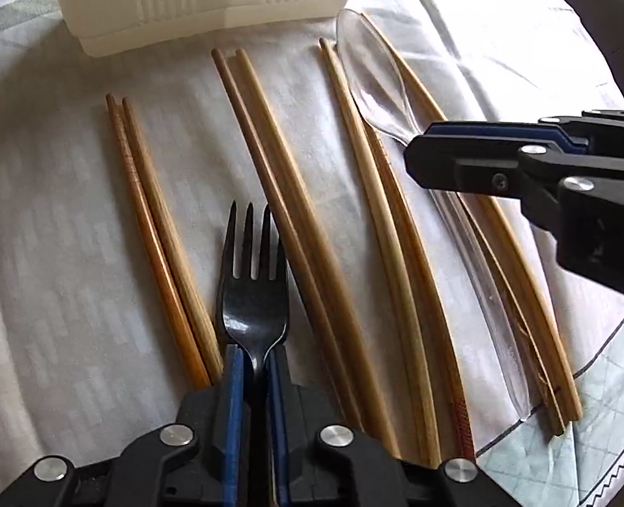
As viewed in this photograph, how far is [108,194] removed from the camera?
0.136m

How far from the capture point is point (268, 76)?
164mm

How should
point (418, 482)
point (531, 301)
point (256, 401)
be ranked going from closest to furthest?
1. point (418, 482)
2. point (256, 401)
3. point (531, 301)

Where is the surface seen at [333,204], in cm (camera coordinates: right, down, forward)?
(0.9, -1.9, 15.9)

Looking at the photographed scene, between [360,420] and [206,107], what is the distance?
138mm

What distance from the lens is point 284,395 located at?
0.096 m

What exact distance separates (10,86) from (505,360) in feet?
0.854

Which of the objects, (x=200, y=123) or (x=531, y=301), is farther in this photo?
(x=531, y=301)

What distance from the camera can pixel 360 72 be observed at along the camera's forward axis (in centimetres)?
17.5

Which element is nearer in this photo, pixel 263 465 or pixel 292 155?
pixel 263 465

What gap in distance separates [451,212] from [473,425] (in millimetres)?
95

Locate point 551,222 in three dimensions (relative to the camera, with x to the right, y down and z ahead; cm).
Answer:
(5.3, -0.7, 7.6)

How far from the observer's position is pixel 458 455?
0.152 metres

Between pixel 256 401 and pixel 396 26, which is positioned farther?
pixel 396 26

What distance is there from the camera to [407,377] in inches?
6.02

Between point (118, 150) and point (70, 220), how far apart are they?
0.109 ft

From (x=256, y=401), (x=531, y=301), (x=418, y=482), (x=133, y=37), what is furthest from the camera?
(x=531, y=301)

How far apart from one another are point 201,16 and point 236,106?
45 millimetres

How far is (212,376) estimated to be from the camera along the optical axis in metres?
0.132

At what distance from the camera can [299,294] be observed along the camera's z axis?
148 mm

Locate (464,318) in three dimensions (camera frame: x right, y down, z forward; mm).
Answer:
(67, 28, 165)

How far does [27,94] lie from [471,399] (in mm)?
239

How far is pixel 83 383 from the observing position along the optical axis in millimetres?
120
